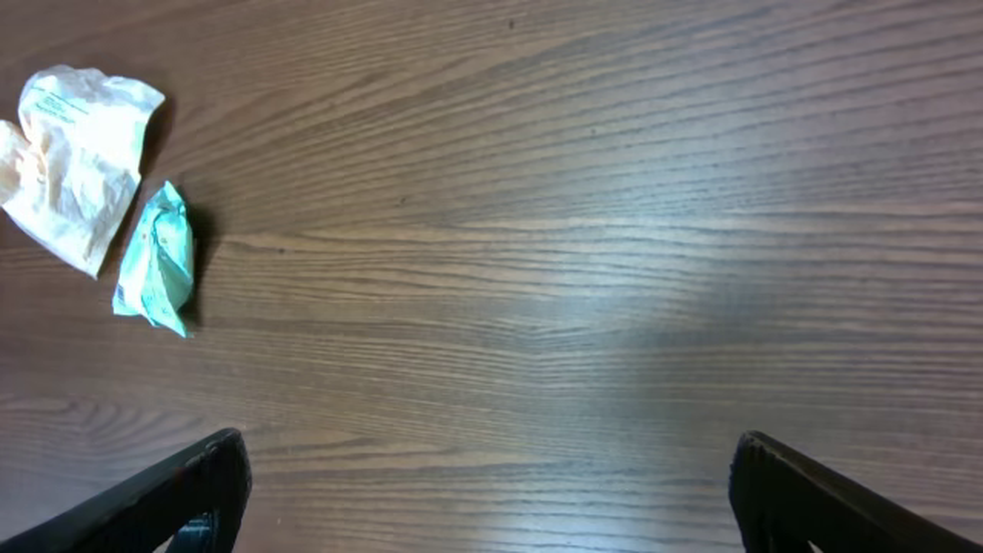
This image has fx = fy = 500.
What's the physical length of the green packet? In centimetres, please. I'd put the green packet at 10.8 cm.
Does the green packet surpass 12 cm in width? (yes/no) no
